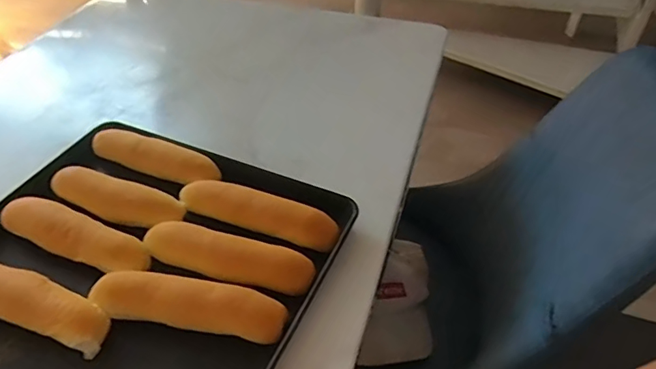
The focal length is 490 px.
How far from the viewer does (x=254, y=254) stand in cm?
50.1

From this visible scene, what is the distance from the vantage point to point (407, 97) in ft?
3.752

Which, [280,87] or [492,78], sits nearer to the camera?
[280,87]

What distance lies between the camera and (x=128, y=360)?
452mm

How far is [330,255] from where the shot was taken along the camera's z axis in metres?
0.534

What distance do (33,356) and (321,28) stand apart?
855 mm

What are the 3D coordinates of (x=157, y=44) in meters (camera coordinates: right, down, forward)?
(-0.450, -0.370, 1.284)

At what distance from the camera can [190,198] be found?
0.567 meters

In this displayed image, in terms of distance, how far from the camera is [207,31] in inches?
48.48

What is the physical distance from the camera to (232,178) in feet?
2.002

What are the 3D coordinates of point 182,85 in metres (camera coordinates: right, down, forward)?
(-0.402, -0.273, 1.341)

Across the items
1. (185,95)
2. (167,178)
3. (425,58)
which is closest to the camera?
(167,178)

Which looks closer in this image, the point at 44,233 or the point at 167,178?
the point at 44,233

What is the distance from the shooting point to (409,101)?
115.0 centimetres

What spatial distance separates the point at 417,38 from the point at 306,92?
354mm

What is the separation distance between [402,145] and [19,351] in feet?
3.168

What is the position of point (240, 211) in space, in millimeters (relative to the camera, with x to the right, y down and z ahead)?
(-97, 30, 541)

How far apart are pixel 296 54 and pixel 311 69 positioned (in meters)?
0.051

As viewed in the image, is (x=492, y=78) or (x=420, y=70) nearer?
(x=420, y=70)

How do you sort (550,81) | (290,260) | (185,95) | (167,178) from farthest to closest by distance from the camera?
(550,81) → (185,95) → (167,178) → (290,260)

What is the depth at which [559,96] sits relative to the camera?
1875mm

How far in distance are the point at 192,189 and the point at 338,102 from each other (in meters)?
0.719

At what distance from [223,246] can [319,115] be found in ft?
2.664
